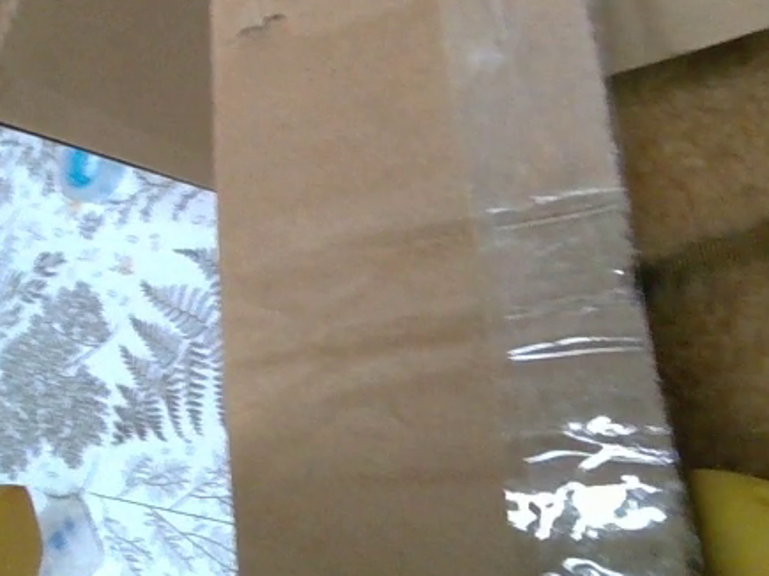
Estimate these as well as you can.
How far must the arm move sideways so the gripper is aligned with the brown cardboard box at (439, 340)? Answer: 0.013m right
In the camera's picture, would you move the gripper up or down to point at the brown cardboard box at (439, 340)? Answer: Up
